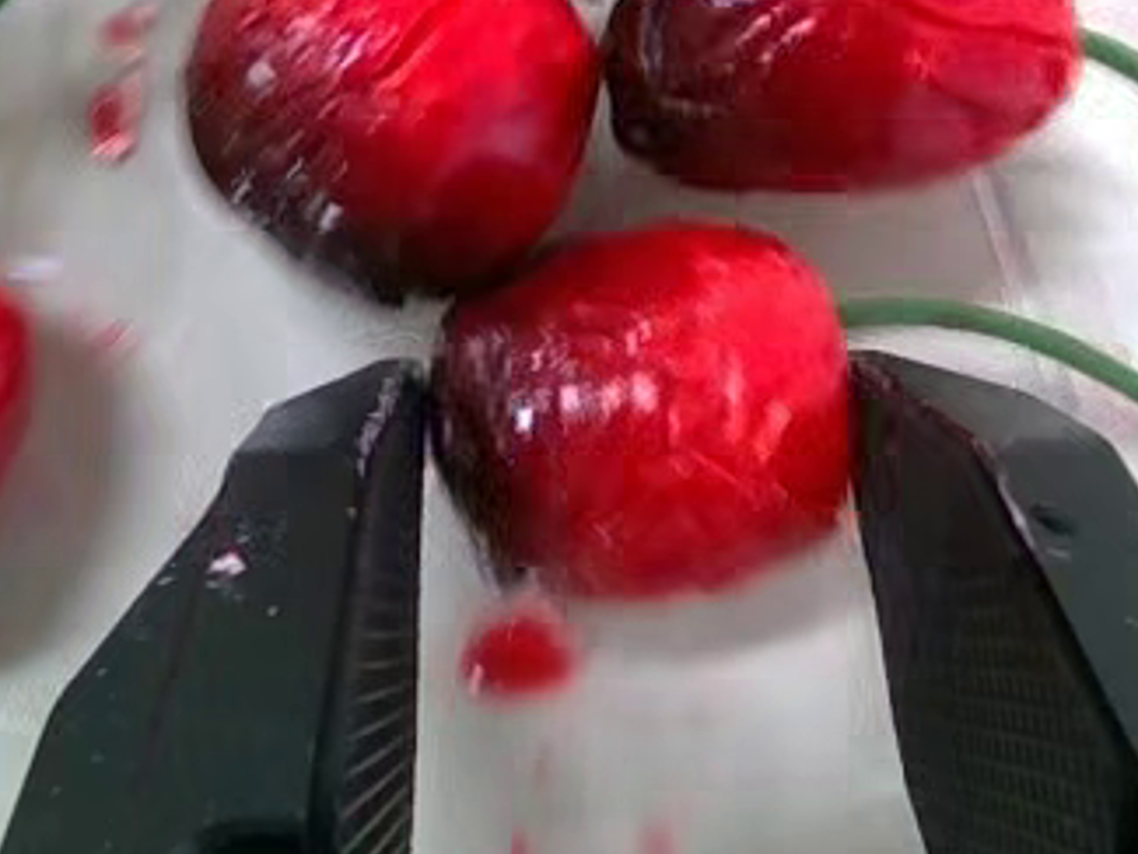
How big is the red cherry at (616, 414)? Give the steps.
True size ≈ 2.9 cm
Opposite edges: (435, 435), (850, 389)
Size in pixels = √((850 - 435)² + (435 - 389)²) = 418 px
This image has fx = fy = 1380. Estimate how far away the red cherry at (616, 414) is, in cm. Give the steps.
Distance from the camera = focal length · true size / size in pixels = 1380 · 2.9 / 418 = 9.6 cm
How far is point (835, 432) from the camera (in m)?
0.093
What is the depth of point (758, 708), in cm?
11.1
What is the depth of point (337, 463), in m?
0.082
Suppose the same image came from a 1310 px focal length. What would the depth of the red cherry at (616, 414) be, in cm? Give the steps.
Distance from the camera = focal length · true size / size in pixels = 1310 · 2.9 / 418 = 9.1 cm
